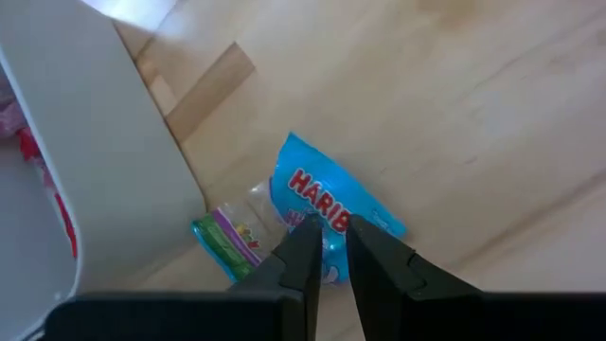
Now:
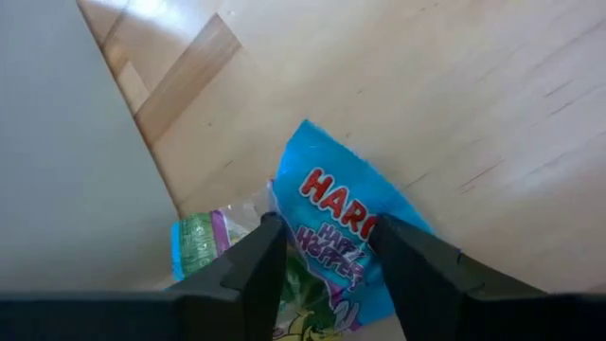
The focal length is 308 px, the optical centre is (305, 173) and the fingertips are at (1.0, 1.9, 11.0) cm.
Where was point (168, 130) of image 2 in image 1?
[194, 131]
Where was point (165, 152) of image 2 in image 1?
[191, 147]
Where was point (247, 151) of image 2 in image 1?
[257, 148]
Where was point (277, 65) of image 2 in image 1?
[284, 85]
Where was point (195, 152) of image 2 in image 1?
[216, 149]
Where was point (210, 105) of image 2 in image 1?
[229, 112]
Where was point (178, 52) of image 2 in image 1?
[202, 70]
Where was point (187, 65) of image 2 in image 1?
[209, 81]
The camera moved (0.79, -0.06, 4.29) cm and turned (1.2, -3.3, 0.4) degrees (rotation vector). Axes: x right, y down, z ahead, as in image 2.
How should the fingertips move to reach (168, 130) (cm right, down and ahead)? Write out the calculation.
In image 1: (194, 131)
Lens distortion: small
Without the rotation = (194, 131) rotated by (-1.2, 3.3, -0.4) degrees = (214, 139)
Disparity in x = 214 − 168 = 46 px
Pixels from centre = 214 − 305 = -91 px
Depth = (focal length × move right − pixels from centre × move ahead) / disparity = (308 × 0.79 − (-91) × 4.29) / 46 = (243.32 − (-390.39)) / 46 = 633.71 / 46 = 13.8 cm
Right of the camera = (x − centre x) × depth / focal length = (168 − 305) × 13.8 / 308 = -6.1 cm
Down from the camera = (y − centre y) × depth / focal length = (130 − 173) × 13.8 / 308 = -1.9 cm
Offset = (right, down, depth) − fingertips = (-6.1, -1.9, 13.8) − (1.0, 1.9, 11.0) = (-7.1, -3.8, 2.8) cm
If I closed now, would that point be between the fingertips? no
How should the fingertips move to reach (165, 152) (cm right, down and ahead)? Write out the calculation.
In image 1: (191, 147)
Lens distortion: small
Without the rotation = (191, 147) rotated by (-1.2, 3.3, -0.4) degrees = (211, 155)
Disparity in x = 211 − 165 = 46 px
Pixels from centre = 211 − 305 = -94 px
Depth = (focal length × move right − pixels from centre × move ahead) / disparity = (308 × 0.79 − (-94) × 4.29) / 46 = (243.32 − (-403.26)) / 46 = 646.58 / 46 = 14.1 cm
Right of the camera = (x − centre x) × depth / focal length = (165 − 305) × 14.1 / 308 = -6.4 cm
Down from the camera = (y − centre y) × depth / focal length = (152 − 173) × 14.1 / 308 = -1.0 cm
Offset = (right, down, depth) − fingertips = (-6.4, -1.0, 14.1) − (1.0, 1.9, 11.0) = (-7.4, -2.9, 3.1) cm
If I closed now, would that point be between the fingertips? no
